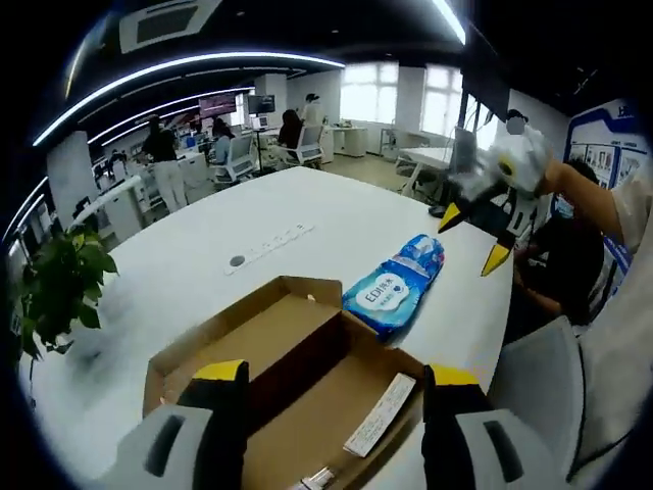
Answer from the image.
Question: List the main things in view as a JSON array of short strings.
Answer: ["open cardboard box", "blue and white plastic package", "white table", "green plant", "gripper fingers with yellow tips", "office chairs", "people", "windows", "ceiling lights"]

Question: Say how far the point near column 381, row 413 is from the open cardboard shoe box near column 306, row 352. In centimetres, please. No need to be exact. Reply in plain English.
Answer: The point near column 381, row 413 and the open cardboard shoe box near column 306, row 352 are 12 cm apart.

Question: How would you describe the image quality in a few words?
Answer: Wide-angle distortion, dark corners, somewhat soft.

Question: Now determine: the point near column 381, row 413 or the open cardboard shoe box near column 306, row 352, which is farther from the camera? Reply in plain English.
Answer: Between the point near column 381, row 413 and the open cardboard shoe box near column 306, row 352, the object deeper in the scene is the open cardboard shoe box.

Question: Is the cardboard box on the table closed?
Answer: No, the cardboard box is open.

